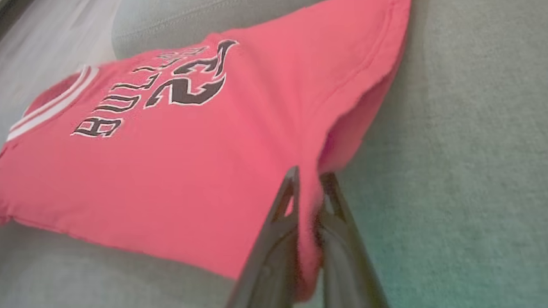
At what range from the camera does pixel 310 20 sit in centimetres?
23.3

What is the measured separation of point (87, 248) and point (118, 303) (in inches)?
2.22

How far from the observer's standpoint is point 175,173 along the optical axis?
191 mm

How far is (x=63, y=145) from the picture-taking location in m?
0.257

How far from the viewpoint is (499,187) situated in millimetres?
139

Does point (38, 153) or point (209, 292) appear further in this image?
point (38, 153)

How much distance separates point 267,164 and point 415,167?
0.078 meters

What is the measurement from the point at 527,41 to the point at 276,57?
161 mm

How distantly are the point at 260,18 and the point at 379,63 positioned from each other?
0.321 metres

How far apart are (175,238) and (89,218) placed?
2.70 inches

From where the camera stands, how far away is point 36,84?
1.460m

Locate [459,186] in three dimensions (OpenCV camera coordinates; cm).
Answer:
(9.1, 1.6, 14.6)

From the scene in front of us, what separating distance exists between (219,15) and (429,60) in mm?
356

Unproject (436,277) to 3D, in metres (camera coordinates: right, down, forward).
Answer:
(0.071, 0.054, 0.131)

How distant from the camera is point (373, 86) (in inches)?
6.33

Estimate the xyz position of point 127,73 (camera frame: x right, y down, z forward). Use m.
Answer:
(-0.142, -0.079, 0.320)

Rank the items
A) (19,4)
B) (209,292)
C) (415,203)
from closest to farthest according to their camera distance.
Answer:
(415,203) → (209,292) → (19,4)

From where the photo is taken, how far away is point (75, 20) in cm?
170.8

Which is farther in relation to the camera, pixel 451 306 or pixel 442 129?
pixel 442 129

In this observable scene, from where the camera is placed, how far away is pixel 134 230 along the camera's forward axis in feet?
0.601

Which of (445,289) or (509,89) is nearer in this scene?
(445,289)

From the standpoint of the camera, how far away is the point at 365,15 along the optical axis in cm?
21.3

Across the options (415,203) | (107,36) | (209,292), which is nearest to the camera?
(415,203)
